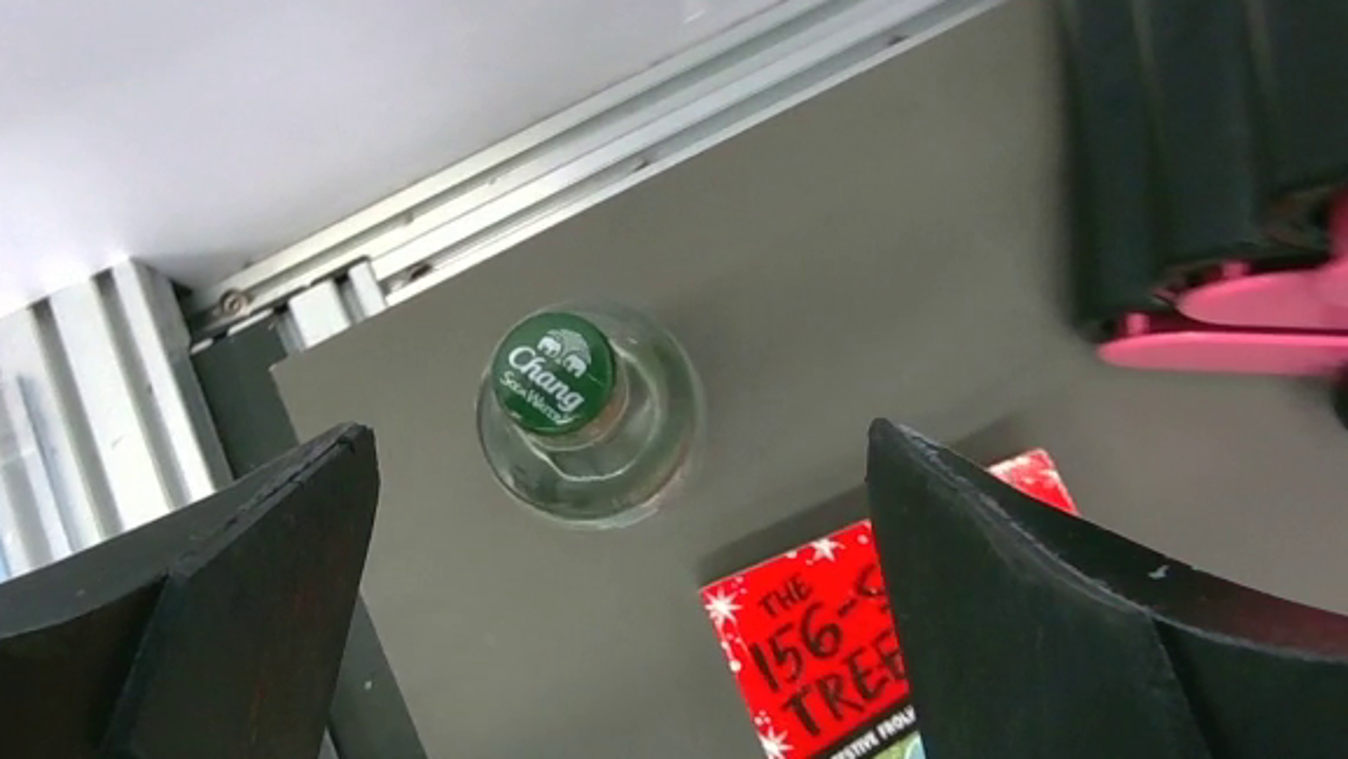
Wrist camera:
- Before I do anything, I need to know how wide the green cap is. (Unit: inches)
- 1.0 inches
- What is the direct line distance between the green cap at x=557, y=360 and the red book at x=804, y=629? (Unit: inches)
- 7.0 inches
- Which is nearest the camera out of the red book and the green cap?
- the green cap
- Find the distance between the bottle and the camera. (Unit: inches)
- 7.6 inches
